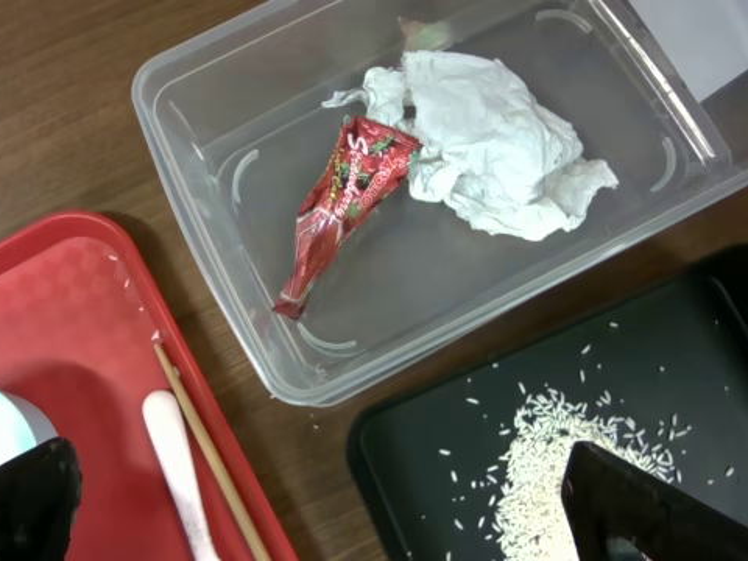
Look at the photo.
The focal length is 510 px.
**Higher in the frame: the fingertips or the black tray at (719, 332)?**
the black tray at (719, 332)

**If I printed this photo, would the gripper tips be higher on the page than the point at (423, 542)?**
yes

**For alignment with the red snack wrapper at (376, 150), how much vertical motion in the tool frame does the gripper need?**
1.3 centimetres up

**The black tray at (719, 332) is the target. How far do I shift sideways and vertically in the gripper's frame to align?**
24.6 centimetres to the right and 8.8 centimetres down

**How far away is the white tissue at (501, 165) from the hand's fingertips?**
22.6 centimetres

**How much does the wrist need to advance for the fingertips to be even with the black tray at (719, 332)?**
20.0 centimetres

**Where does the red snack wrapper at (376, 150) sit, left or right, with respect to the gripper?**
right

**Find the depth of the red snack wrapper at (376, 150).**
31.6 centimetres

